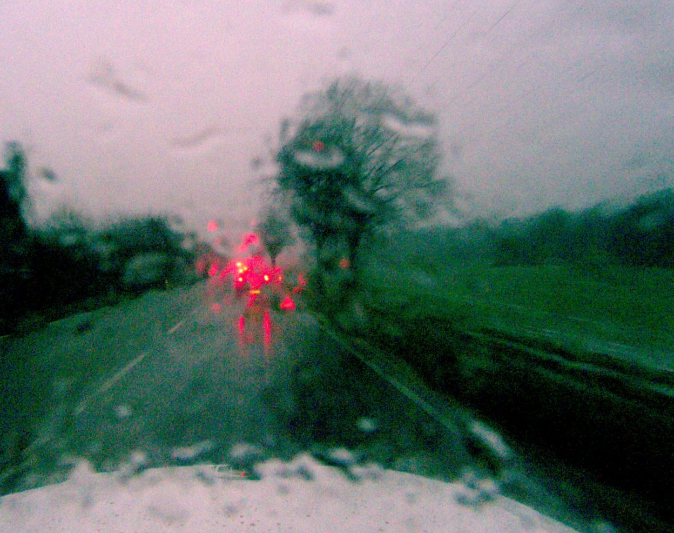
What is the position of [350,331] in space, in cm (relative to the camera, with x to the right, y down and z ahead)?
(22, 151, 1261)

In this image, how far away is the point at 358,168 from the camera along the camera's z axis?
2872cm

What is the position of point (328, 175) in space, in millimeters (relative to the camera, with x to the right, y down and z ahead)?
(-573, -4288, 25429)

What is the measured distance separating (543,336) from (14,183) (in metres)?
22.7

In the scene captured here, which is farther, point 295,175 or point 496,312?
point 496,312

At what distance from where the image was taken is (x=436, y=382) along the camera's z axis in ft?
24.6

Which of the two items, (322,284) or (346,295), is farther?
(322,284)

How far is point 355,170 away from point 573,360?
1440 cm

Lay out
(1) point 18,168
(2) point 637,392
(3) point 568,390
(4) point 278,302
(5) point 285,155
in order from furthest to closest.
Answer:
(5) point 285,155
(4) point 278,302
(1) point 18,168
(2) point 637,392
(3) point 568,390

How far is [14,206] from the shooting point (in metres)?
16.2

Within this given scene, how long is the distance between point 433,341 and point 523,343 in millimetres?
11156

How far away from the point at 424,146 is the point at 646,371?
12.6 meters

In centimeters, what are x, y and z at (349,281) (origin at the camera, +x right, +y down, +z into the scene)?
(46, 78, 2815)

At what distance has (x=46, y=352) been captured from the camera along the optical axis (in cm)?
895

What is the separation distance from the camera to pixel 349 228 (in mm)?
27986

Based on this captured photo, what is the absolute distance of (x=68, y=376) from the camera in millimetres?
6882

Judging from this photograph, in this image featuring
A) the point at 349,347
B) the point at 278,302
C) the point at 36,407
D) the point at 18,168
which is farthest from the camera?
the point at 278,302

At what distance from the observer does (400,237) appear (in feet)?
78.5

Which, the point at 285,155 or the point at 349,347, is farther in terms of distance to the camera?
the point at 285,155

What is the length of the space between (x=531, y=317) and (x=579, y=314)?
11.9ft

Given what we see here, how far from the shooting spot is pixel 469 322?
27.0 m

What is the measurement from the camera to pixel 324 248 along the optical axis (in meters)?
39.2

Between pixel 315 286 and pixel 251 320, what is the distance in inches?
676
